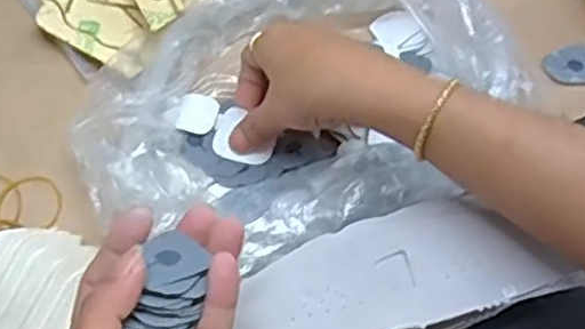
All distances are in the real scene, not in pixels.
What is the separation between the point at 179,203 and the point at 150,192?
0.060 feet

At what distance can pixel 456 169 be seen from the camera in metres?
0.390

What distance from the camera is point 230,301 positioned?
316 millimetres

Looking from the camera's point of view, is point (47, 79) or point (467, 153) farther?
point (47, 79)

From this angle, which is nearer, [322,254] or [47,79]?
[322,254]

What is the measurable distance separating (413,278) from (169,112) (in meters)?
0.187

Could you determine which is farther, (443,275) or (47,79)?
(47,79)

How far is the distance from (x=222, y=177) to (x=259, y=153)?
0.098ft

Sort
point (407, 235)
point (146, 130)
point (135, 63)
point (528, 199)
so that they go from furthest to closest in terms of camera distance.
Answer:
point (135, 63) > point (146, 130) > point (407, 235) > point (528, 199)

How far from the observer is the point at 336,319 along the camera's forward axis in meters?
0.380

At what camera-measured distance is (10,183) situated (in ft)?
1.528

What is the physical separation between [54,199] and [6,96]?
9.1 centimetres

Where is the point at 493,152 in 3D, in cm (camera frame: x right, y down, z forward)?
(9.5, -0.5, 37.2)

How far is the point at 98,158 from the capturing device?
1.458 ft

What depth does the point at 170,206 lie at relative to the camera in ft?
1.419

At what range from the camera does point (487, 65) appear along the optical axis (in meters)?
0.498

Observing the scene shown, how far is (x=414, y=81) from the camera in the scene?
0.387 meters

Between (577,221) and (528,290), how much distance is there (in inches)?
2.28

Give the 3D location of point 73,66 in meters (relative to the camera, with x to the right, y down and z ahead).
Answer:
(-0.153, -0.068, 0.520)

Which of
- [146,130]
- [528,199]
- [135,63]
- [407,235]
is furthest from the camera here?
[135,63]

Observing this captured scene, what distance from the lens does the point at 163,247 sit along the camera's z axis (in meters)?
0.332

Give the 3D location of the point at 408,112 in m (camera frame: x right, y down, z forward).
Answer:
(0.057, -0.026, 0.389)

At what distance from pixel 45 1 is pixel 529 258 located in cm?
37.3
